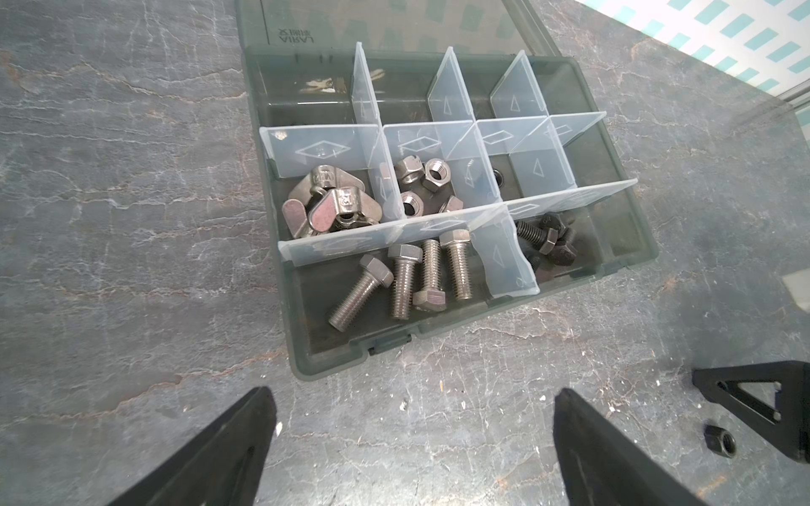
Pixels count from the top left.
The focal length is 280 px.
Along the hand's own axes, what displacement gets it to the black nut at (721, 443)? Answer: To get to the black nut at (721, 443): 28.4 centimeters to the right, 17.9 centimeters down and 8.8 centimeters forward.
